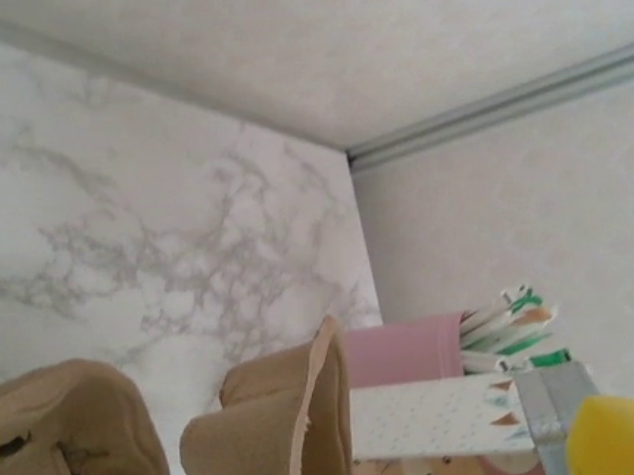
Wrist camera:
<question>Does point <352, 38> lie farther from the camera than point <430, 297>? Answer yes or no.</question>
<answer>no</answer>
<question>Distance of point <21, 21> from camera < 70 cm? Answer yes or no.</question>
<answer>yes</answer>
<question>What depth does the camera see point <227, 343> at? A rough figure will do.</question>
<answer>50 cm</answer>
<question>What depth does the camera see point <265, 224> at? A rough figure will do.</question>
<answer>60 cm</answer>
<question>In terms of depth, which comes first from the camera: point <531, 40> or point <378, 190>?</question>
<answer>point <531, 40></answer>
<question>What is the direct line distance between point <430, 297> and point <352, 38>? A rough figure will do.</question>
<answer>43 cm</answer>
